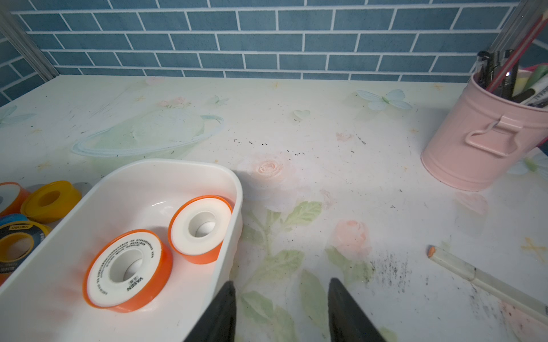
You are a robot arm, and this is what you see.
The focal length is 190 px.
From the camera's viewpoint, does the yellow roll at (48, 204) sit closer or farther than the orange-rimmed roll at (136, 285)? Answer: farther
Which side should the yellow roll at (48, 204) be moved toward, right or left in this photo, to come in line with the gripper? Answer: right
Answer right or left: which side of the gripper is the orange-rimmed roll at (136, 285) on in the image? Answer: left
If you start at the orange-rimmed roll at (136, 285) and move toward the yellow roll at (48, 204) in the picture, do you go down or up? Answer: up
